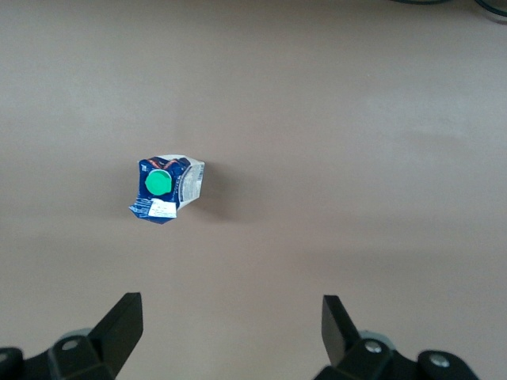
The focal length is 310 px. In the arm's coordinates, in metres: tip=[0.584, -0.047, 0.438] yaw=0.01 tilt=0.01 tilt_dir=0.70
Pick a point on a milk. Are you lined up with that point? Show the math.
Milk: pixel (165, 191)
Spot straight below the gripper: (246, 197)
Gap right in the picture ≈ -0.102 m
Gap up in the picture ≈ 0.034 m
Picture right, in the arm's axes = (cos(yaw), sin(yaw)) = (cos(0.01), sin(0.01)) = (1.000, 0.010)
Picture up, in the arm's axes = (-sin(yaw), cos(yaw)) = (-0.010, 1.000)
Move = gap right × picture right + gap up × picture up = -0.102 × (1.000, 0.010) + 0.034 × (-0.010, 1.000) = (-0.102, 0.033) m
New position = tip + move = (0.584, -0.047) + (-0.102, 0.033) = (0.482, -0.014) m
Distance to move = √((-0.102)² + 0.033²) = 0.107 m
Lined up (within 0.02 m)? 0.107 ≥ 0.02, so no
